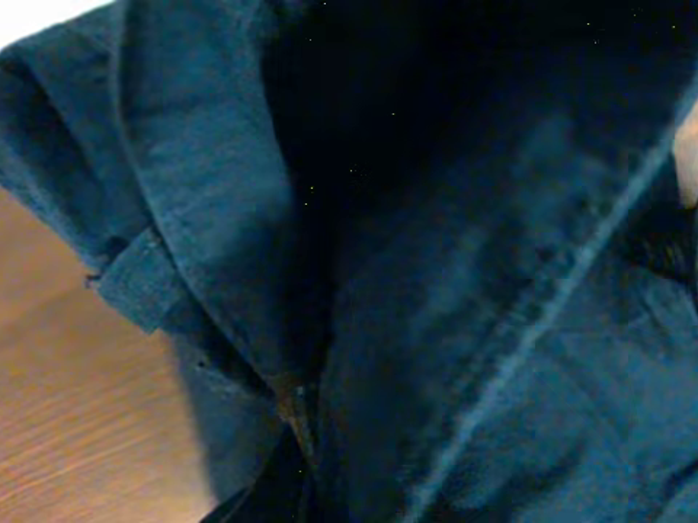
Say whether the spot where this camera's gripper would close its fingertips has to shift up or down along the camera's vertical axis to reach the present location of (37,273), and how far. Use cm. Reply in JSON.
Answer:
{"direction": "up", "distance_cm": 2.6}

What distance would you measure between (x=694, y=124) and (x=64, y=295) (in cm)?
38.6

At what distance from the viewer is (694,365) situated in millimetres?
262

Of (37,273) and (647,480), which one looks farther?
(37,273)

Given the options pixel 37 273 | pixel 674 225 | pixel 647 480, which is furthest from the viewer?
pixel 37 273

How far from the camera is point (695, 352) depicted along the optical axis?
26.1 cm

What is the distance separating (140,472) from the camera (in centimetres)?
28.7

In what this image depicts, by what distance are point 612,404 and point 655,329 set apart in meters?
0.05

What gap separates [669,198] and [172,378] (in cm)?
30.6

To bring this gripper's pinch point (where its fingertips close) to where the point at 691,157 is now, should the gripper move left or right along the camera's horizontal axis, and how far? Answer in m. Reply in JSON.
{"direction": "right", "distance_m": 0.192}

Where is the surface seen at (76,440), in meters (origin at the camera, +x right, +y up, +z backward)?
(-0.170, -0.112, -0.292)

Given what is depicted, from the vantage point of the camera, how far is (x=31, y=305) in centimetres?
29.7

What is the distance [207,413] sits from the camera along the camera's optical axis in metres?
0.28

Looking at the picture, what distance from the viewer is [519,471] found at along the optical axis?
0.26 meters

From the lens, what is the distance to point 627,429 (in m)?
0.26

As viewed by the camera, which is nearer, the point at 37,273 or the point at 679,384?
the point at 679,384

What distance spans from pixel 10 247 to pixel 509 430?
0.33 m

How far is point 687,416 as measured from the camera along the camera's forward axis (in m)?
0.26

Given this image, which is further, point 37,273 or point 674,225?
point 37,273

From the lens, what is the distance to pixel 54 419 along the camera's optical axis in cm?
29.4

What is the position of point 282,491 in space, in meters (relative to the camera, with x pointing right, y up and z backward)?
(-0.009, -0.030, -0.062)

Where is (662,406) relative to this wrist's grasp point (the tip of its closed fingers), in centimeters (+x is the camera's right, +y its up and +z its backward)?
(17.7, -4.8, -16.7)

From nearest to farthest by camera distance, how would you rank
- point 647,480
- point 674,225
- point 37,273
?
point 674,225 < point 647,480 < point 37,273

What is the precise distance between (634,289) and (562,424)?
87mm

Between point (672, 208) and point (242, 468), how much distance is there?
288mm

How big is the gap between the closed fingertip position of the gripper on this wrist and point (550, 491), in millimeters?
221

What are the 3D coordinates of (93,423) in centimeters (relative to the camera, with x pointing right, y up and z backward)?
(-15.8, -10.0, -29.1)
